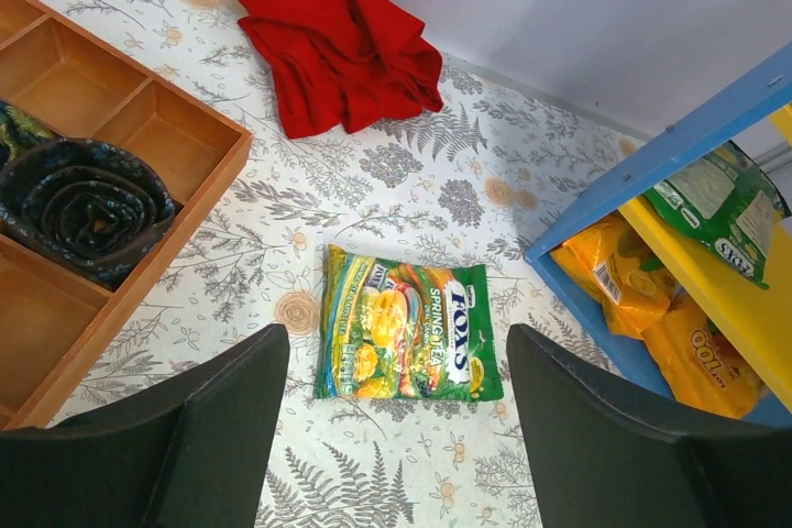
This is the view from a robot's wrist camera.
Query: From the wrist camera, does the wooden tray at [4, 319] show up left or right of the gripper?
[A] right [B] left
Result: B
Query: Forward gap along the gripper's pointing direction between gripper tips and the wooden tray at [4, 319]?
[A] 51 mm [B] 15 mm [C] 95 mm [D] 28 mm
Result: C
